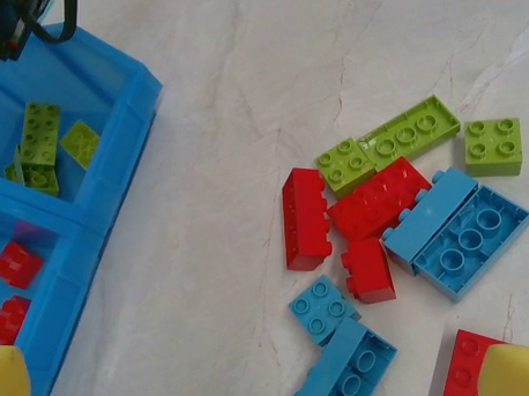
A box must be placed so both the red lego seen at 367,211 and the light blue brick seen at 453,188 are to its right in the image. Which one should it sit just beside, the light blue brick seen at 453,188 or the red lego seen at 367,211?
the red lego
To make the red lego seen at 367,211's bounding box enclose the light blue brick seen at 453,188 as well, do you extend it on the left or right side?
right
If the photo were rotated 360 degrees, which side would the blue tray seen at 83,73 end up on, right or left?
left
